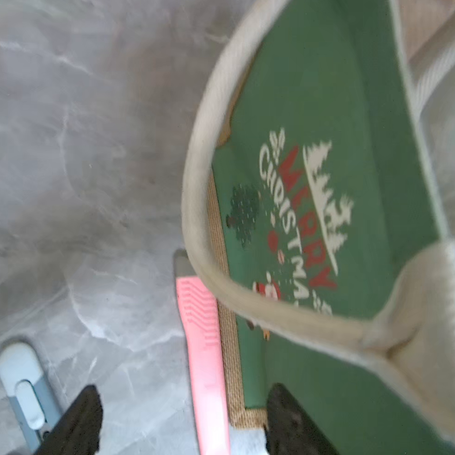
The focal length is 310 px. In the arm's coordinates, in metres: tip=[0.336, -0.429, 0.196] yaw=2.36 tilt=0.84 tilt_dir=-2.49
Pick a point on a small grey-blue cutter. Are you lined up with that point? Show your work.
Small grey-blue cutter: pixel (27, 385)
Spot straight below the gripper: (149, 372)
Gap right in the image ≈ -0.092 m
Gap up in the image ≈ -0.007 m
Image right, in the arm's axes = (cos(yaw), sin(yaw)) = (cos(2.36), sin(2.36)) = (-0.710, 0.704)
Image up, in the arm's axes = (-sin(yaw), cos(yaw)) = (-0.704, -0.710)
Move = gap right · image right + gap up · image up = -0.092 · (-0.710, 0.704) + (-0.007) · (-0.704, -0.710) = (0.070, -0.060) m
New position = tip + move = (0.336, -0.429) + (0.070, -0.060) = (0.406, -0.489) m
Distance to move = √(0.070² + (-0.060)²) = 0.092 m
Lined up (within 0.02 m)? 0.092 ≥ 0.02, so no
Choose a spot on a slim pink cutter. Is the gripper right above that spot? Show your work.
Slim pink cutter: pixel (204, 376)
Spot straight below the gripper: (149, 372)
Gap right in the image ≈ 0.045 m
Gap up in the image ≈ -0.003 m
Image right, in the arm's axes = (cos(yaw), sin(yaw)) = (cos(2.36), sin(2.36)) = (-0.710, 0.704)
Image up, in the arm's axes = (-sin(yaw), cos(yaw)) = (-0.704, -0.710)
Move = gap right · image right + gap up · image up = 0.045 · (-0.710, 0.704) + (-0.003) · (-0.704, -0.710) = (-0.030, 0.034) m
New position = tip + move = (0.336, -0.429) + (-0.030, 0.034) = (0.306, -0.395) m
Distance to move = √((-0.030)² + 0.034²) = 0.045 m
Lined up (within 0.02 m)? 0.045 ≥ 0.02, so no
